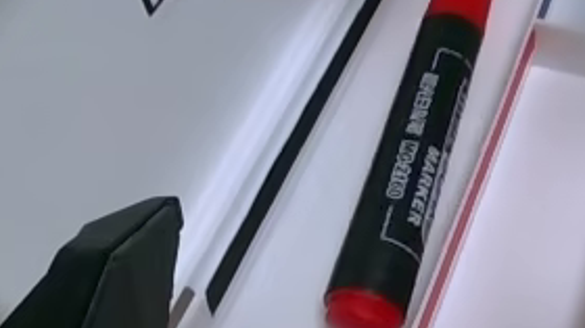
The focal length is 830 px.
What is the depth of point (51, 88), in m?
0.15
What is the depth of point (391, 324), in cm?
17.5
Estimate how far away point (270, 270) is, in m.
0.19
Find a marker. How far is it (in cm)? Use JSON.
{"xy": [375, 278], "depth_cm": 17.7}
